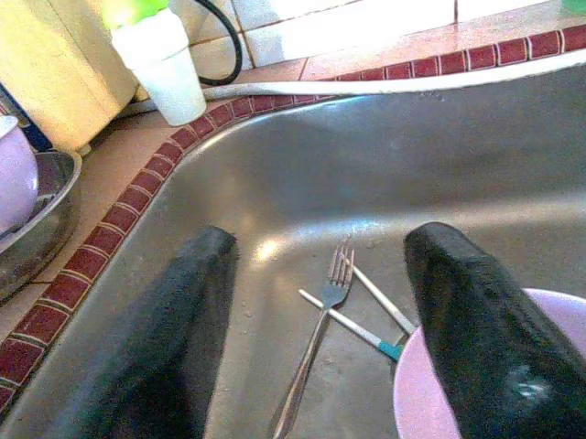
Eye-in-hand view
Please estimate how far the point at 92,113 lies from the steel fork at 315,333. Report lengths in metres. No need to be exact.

About 0.25 metres.

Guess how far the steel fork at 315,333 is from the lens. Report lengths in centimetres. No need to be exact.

About 31 centimetres from the camera.

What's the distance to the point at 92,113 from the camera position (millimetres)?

294 millimetres or so.

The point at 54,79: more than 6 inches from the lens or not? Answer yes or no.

yes

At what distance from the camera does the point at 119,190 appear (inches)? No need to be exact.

Looks like 10 inches.

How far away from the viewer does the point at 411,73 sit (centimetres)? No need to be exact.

Estimated at 28 centimetres.

